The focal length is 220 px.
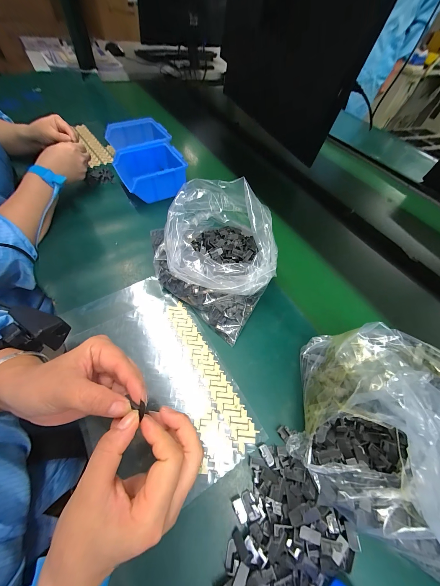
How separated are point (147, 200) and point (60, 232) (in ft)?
0.606

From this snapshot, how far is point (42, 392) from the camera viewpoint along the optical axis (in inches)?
6.38

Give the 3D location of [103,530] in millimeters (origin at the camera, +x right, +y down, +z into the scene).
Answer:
(-71, 145, 133)

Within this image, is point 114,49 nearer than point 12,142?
No

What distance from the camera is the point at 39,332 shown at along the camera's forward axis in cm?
22.9

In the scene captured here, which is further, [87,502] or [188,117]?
[188,117]

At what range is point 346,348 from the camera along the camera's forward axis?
0.261 meters

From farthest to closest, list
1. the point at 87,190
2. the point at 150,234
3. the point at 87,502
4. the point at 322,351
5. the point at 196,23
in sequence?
the point at 196,23 > the point at 87,190 > the point at 150,234 > the point at 322,351 > the point at 87,502

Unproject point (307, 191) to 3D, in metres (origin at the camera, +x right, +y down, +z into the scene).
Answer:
(0.244, -0.282, 0.605)

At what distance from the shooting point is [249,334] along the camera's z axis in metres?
0.339

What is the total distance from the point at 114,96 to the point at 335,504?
123.4 cm

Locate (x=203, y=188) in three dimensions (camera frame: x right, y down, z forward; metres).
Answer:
(-0.028, -0.172, 0.358)

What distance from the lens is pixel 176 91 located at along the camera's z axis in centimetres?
101.7

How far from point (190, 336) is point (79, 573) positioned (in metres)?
0.229

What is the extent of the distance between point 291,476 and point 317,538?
0.048 metres

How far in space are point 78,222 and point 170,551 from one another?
51.1 cm

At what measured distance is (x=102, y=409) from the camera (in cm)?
16.4

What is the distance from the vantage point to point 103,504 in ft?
0.458

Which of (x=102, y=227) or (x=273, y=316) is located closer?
(x=273, y=316)

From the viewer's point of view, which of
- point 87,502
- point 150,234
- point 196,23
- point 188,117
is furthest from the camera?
point 196,23

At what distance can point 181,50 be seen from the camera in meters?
1.195

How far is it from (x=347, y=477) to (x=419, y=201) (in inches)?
29.84

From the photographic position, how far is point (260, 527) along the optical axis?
21.9cm
